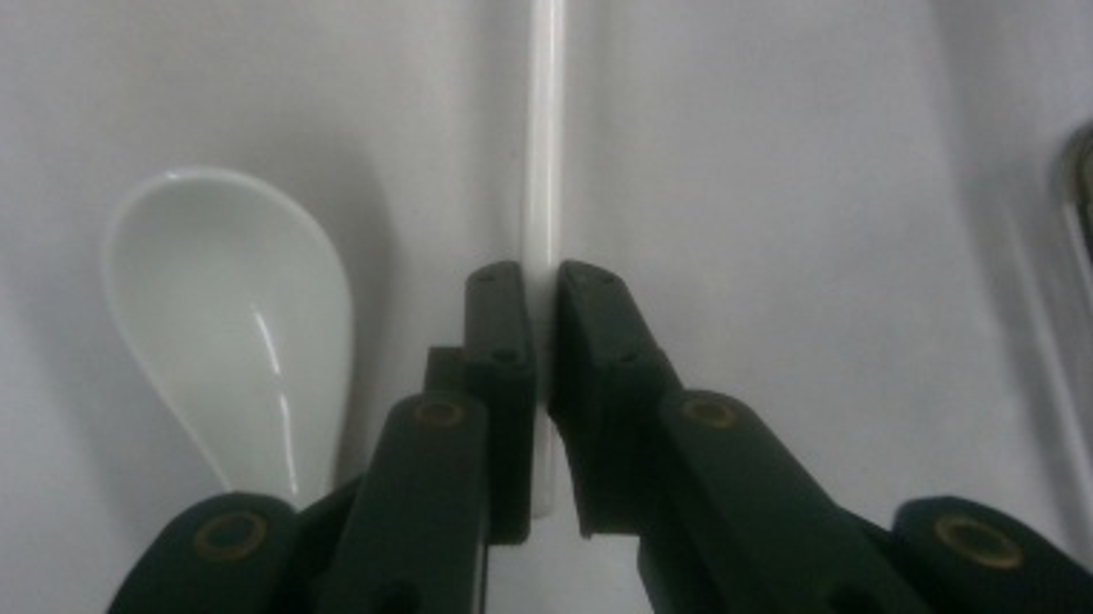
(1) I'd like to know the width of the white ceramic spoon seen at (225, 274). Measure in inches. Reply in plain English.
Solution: Around 2 inches across.
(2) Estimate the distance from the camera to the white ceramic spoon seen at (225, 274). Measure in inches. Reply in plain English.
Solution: The camera is 4 inches from the white ceramic spoon seen at (225, 274).
